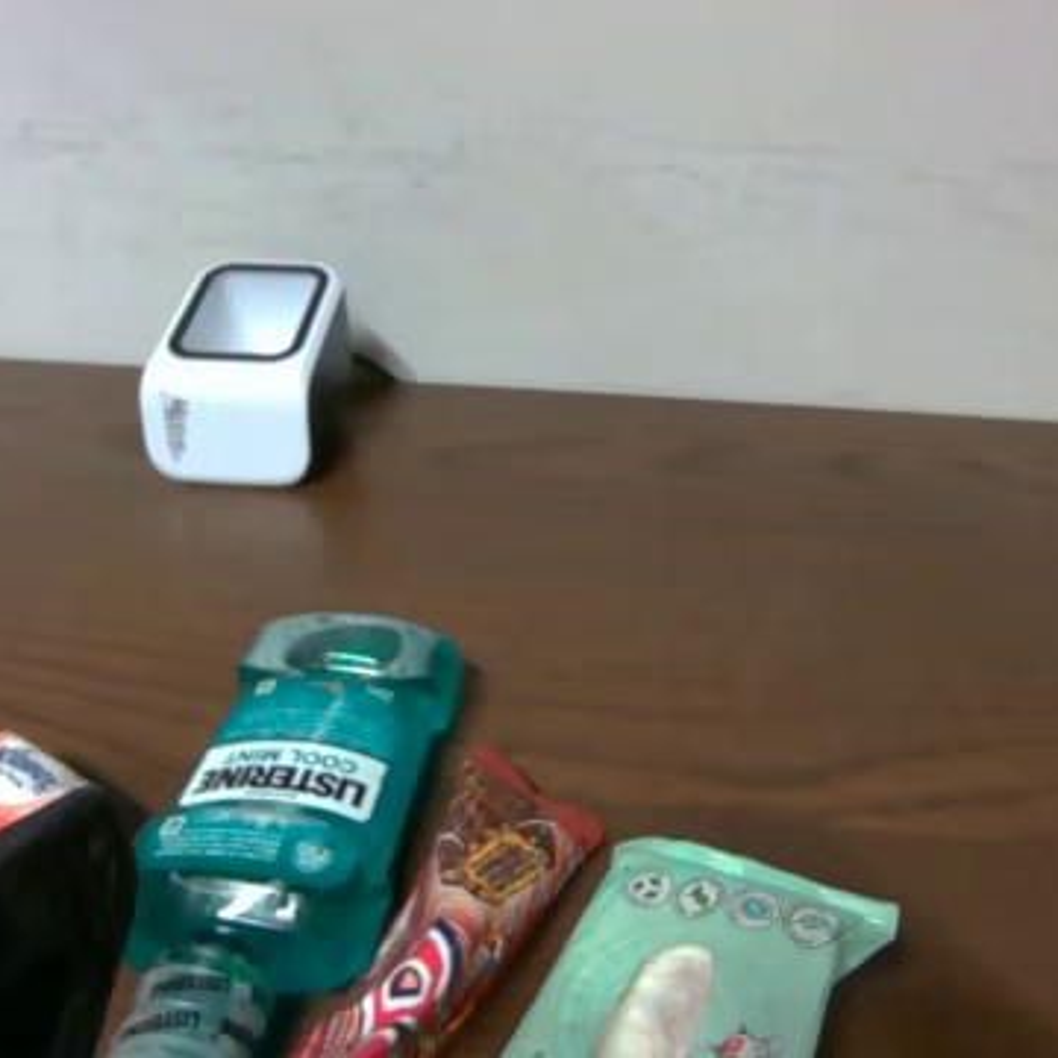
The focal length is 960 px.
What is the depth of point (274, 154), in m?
0.56
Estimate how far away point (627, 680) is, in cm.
37.2
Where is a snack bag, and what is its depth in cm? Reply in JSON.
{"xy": [7, 780], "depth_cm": 28.0}
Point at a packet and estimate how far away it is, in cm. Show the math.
Position in the image: (712, 944)
Endpoints: (565, 947), (880, 947)
Apparent size = 880 − 565 = 315 px
True size ≈ 8.0 cm
Depth = focal length × true size / apparent size = 960 × 8.0 / 315 = 24.4 cm
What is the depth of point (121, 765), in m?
0.33
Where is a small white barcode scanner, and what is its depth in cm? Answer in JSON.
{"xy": [248, 365], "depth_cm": 47.7}
